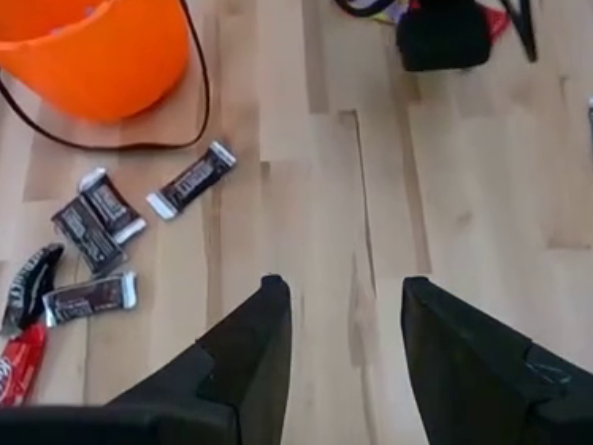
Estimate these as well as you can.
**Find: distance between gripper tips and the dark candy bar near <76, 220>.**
38.4 cm

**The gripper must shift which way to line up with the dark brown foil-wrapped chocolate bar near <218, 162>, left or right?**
left

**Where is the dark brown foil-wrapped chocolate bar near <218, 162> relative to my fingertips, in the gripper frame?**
left: 8.3 cm, then down: 5.8 cm, then forward: 33.7 cm

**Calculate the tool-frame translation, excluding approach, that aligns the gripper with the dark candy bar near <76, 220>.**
left: 20.2 cm, then down: 10.3 cm

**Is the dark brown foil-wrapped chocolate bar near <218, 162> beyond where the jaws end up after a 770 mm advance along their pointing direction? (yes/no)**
no

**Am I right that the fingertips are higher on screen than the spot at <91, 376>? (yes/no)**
yes

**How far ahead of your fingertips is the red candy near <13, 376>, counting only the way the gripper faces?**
22.1 cm

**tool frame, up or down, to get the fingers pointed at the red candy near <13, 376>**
down

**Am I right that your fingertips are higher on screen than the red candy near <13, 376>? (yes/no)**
yes

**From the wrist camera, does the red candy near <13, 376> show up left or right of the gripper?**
left

